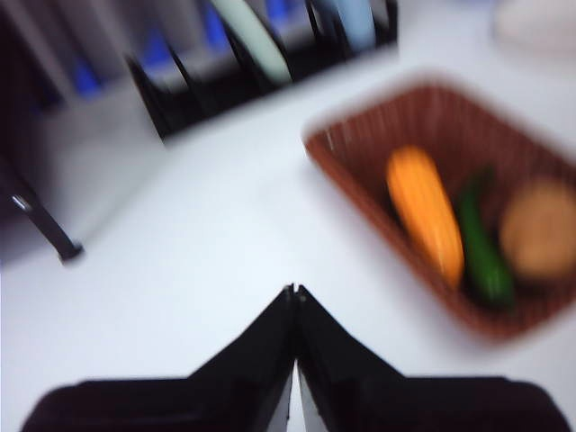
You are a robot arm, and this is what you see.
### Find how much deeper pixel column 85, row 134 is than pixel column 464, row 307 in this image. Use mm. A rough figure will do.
356 mm

